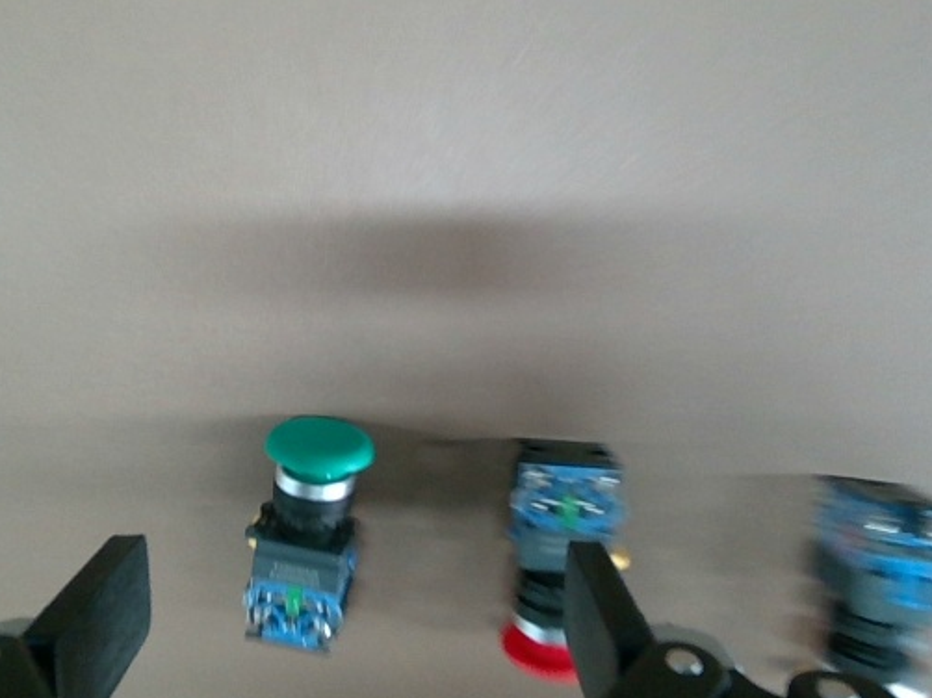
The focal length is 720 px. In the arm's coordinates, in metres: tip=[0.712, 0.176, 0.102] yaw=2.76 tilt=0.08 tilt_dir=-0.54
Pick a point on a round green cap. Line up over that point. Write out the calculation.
Round green cap: at (318, 448)
Spot straight below the gripper: (404, 425)
Error right in the image ≈ -0.028 m
Error up in the image ≈ -0.002 m
Image right, in the arm's axes = (cos(yaw), sin(yaw)) = (cos(2.76), sin(2.76)) = (-0.928, 0.372)
Image up, in the arm's axes = (-sin(yaw), cos(yaw)) = (-0.372, -0.928)
Move = error right * image right + error up * image up = -0.028 * (-0.928, 0.372) + (-0.002) * (-0.372, -0.928) = (0.027, -0.009) m
Goal = tip + move = (0.712, 0.176) + (0.027, -0.009) = (0.739, 0.167) m
Length of the move = sqrt(0.027^2 + (-0.009)^2) = 0.028 m
Lined up before the move (within 0.02 m)? 0.028 >= 0.02, so no
